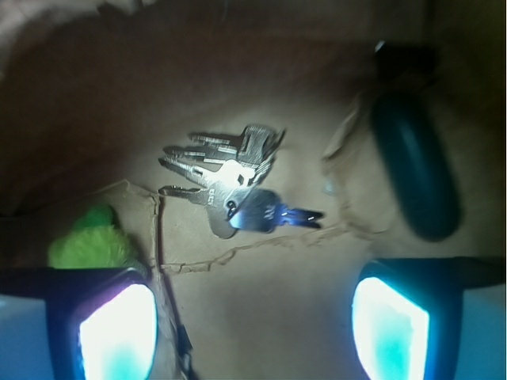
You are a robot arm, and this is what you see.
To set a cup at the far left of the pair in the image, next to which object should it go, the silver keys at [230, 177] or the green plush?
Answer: The green plush
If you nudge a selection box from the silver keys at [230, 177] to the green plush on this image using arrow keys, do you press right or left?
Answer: Left
